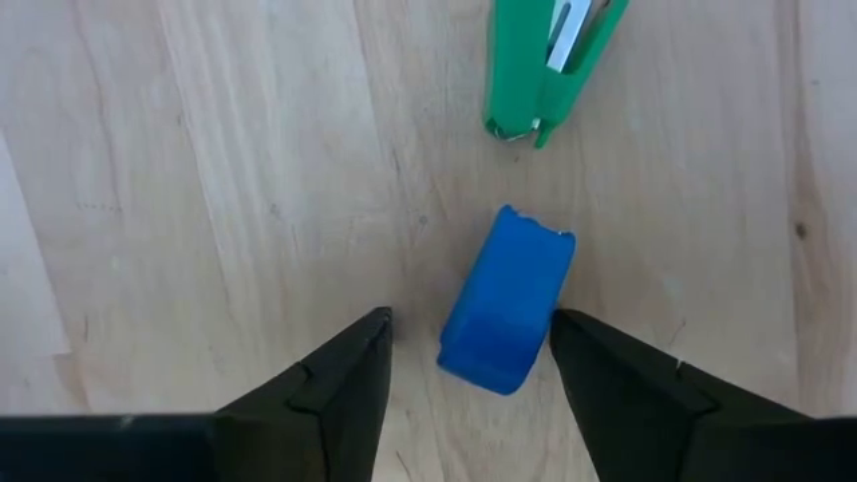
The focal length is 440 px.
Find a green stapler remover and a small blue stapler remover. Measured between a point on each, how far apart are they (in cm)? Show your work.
Green stapler remover: pixel (549, 67), depth: about 8.8 cm
Small blue stapler remover: pixel (509, 300), depth: about 8.9 cm
Offset across the image: about 4.8 cm
Depth offset = 8.9 - 8.8 = 0.1 cm
Total distance = sqrt(offset across the image^2 + depth offset^2) = sqrt(4.8^2 + 0.1^2) = 4.8 cm
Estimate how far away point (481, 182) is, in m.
0.105
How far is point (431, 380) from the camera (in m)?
0.113
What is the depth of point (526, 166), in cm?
10.4
